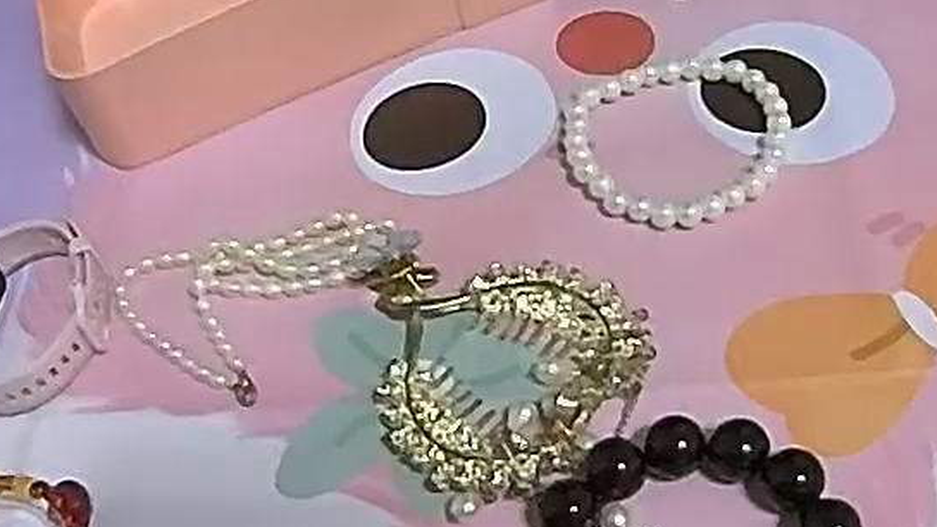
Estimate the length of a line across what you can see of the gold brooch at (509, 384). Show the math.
True size: about 7.2 cm
Opposite edges: (374, 394), (647, 374)
Apparent size = sqrt((647 - 374)^2 + (394 - 374)^2) = 274 px
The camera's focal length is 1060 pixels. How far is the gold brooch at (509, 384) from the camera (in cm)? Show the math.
Depth = focal length * true size / apparent size = 1060 * 7.2 / 274 = 27.9 cm
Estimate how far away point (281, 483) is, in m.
0.27
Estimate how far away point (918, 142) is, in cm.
30.6
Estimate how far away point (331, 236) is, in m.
0.32
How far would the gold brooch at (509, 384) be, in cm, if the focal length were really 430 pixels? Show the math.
Depth = focal length * true size / apparent size = 430 * 7.2 / 274 = 11.3 cm
